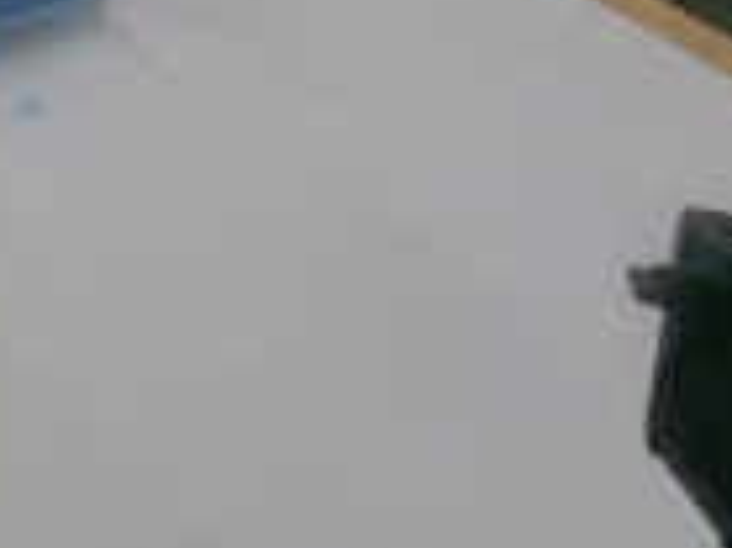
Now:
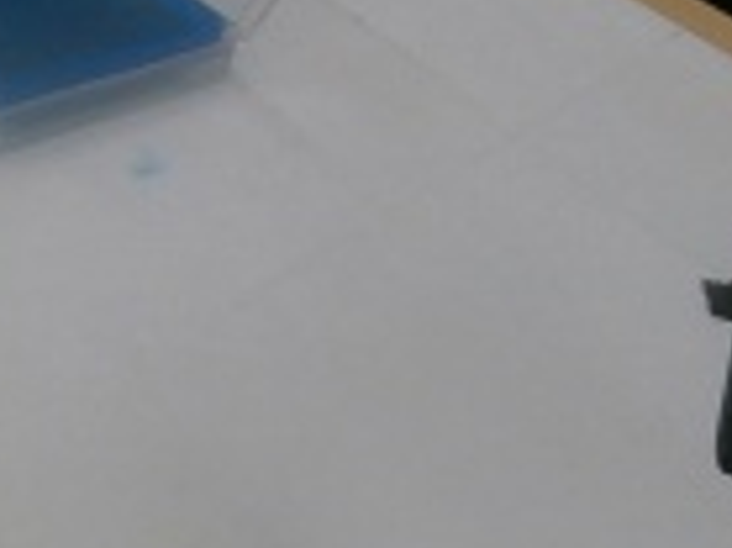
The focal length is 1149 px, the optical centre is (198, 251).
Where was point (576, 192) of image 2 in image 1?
[433, 117]
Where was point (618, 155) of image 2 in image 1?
[472, 84]
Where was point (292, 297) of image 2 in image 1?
[169, 218]
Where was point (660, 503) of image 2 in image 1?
[507, 381]
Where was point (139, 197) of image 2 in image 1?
[23, 134]
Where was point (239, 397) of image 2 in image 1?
[122, 306]
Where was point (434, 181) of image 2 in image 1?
[300, 112]
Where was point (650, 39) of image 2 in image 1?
out of view
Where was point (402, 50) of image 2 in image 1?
out of view
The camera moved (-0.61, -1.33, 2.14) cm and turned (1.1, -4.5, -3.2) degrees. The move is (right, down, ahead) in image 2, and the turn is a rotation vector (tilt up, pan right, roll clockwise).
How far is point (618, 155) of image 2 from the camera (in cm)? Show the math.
Match in image 1: (472, 84)
Lens distortion: small
Corrected for the turn = (472, 84) rotated by (-1.1, 4.5, 3.2) degrees = (577, 121)
Parallax in x = 577 - 618 = -41 px
Pixels from centre = 577 - 198 = 379 px
Depth = (focal length * move right - pixels from centre * move ahead) / parallax = (1149 * (-0.61) - 379 * 2.14) / (-41) = (-700.89 - 811.06) / (-41) = -1511.95 / (-41) = 36.9 cm
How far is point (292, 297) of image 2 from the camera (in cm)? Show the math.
Match in image 1: (169, 218)
Lens distortion: small
Corrected for the turn = (169, 218) rotated by (-1.1, 4.5, 3.2) degrees = (261, 241)
Parallax in y = 241 - 297 = -56 px
Pixels from centre = 241 - 251 = -10 px
Depth = (focal length * move down - pixels from centre * move ahead) / parallax = (1149 * (-1.33) - (-10) * 2.14) / (-56) = (-1528.17 - (-21.4)) / (-56) = -1506.77 / (-56) = 26.9 cm
